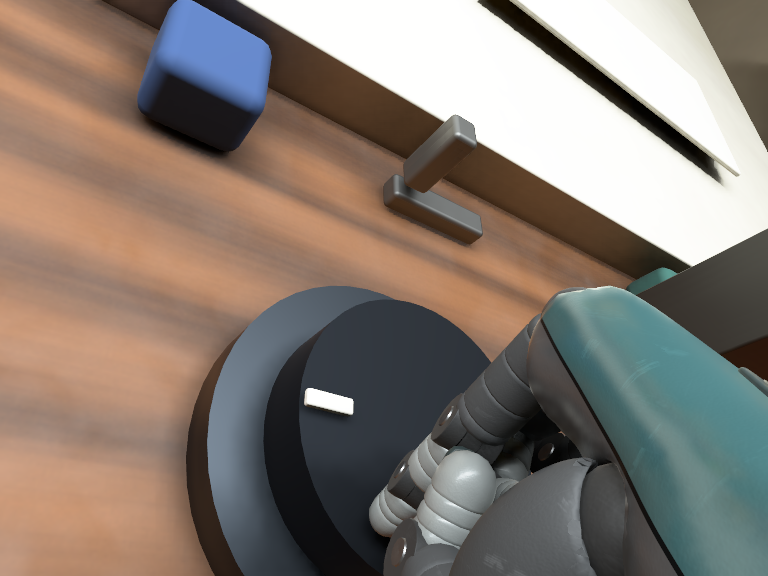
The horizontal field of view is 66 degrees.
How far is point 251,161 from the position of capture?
29.6cm

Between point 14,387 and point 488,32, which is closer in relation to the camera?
point 14,387

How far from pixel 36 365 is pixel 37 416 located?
0.057ft

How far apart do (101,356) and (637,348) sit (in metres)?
0.179

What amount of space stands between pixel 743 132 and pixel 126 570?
3.170 ft

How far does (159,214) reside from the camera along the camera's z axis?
0.249 m

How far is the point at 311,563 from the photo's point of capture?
0.198 meters

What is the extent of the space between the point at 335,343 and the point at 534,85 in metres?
0.335

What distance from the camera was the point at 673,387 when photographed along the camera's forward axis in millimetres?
93

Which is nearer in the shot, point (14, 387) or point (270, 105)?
point (14, 387)

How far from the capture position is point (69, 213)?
0.740ft

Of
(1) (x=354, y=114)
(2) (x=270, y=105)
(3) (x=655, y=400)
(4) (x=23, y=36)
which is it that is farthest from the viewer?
(1) (x=354, y=114)

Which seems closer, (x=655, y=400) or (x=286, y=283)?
(x=655, y=400)

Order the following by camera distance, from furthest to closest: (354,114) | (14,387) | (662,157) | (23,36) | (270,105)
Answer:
(662,157) → (354,114) → (270,105) → (23,36) → (14,387)

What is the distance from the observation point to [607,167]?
0.473 metres

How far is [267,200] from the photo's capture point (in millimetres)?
290

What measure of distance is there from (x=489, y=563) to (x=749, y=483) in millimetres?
43

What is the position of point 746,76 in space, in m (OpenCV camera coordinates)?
(1.264, -0.737, 2.042)

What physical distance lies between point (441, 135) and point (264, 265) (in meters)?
0.117

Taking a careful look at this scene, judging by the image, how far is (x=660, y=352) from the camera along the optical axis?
10.3 centimetres

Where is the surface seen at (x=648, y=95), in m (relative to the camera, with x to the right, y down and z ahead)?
(0.254, -0.185, 0.562)

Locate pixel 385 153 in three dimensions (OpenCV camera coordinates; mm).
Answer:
(1, -85, 368)

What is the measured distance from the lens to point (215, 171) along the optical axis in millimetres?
279
